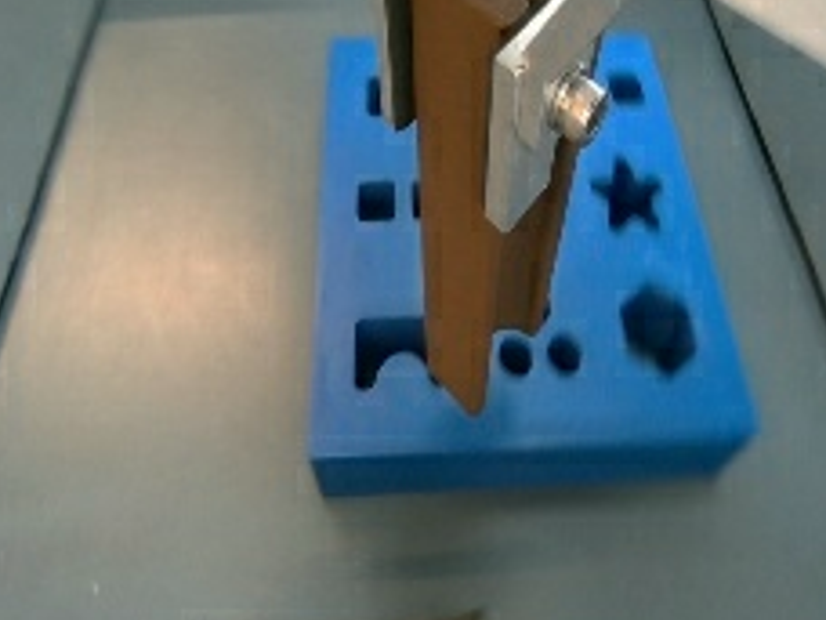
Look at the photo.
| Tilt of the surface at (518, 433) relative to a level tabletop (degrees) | 2 |
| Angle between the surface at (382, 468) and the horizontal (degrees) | 90 |
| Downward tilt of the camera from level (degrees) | 61 |
